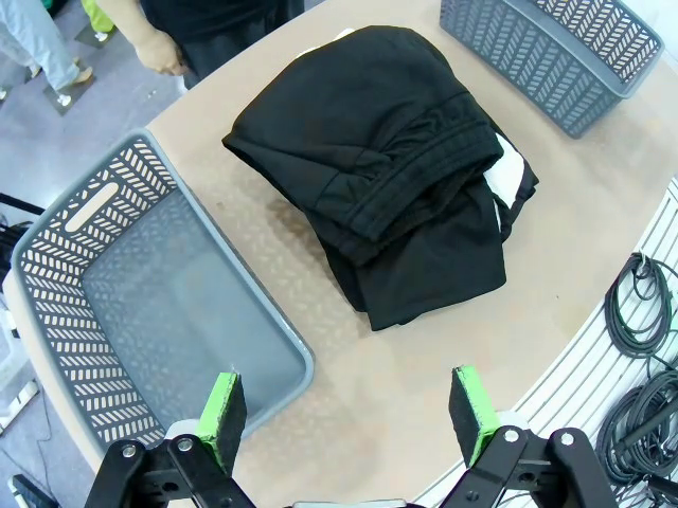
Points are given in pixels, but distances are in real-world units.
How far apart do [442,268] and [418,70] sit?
0.176 metres

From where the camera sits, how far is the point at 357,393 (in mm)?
394

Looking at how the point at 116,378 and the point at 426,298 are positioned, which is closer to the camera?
the point at 426,298

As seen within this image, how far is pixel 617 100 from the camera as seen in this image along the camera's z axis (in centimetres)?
33.5

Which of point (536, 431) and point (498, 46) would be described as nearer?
point (498, 46)

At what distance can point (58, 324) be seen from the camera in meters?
0.336

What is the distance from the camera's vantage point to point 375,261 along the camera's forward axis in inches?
13.54

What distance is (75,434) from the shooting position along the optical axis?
0.389 m

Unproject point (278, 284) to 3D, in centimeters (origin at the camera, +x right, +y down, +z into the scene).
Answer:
(-6.7, 3.1, 42.6)

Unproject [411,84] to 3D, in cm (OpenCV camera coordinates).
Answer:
(6.5, -15.0, 30.7)

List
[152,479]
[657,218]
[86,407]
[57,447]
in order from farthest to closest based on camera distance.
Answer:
[57,447] → [657,218] → [86,407] → [152,479]

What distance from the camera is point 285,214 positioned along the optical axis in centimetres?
44.4

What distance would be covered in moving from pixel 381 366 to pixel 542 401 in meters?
0.309

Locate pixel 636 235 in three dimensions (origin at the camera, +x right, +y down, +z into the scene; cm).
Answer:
(41.3, -2.9, 41.5)

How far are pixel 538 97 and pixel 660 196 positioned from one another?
0.248 meters

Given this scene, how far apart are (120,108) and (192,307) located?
164.0cm

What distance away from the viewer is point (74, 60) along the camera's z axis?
1569 mm

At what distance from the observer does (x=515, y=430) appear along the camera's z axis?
91 millimetres

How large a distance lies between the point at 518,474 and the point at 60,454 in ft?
5.979

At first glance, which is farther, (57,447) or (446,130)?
(57,447)

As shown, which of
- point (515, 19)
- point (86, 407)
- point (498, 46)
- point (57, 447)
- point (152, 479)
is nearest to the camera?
point (152, 479)

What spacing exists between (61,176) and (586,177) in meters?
1.999

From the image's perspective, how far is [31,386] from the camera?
1226 millimetres
